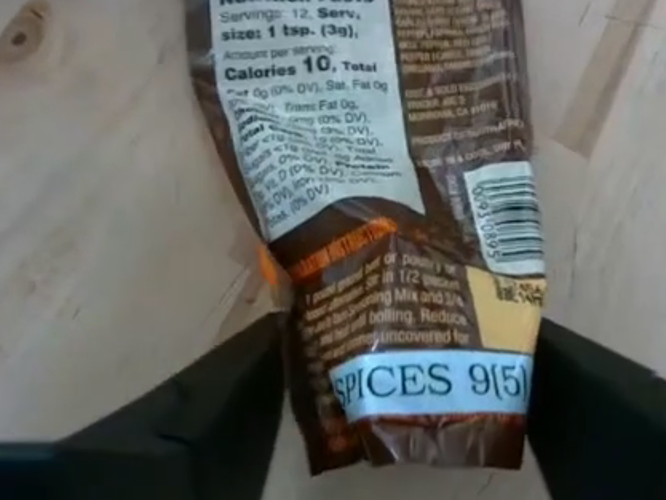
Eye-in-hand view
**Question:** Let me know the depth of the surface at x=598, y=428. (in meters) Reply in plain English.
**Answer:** The depth is 0.073 m.

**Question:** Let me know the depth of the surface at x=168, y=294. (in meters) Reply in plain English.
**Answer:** The depth is 0.110 m.

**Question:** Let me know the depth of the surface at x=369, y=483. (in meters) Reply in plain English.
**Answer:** The depth is 0.111 m.

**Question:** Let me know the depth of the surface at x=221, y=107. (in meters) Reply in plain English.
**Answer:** The depth is 0.102 m.

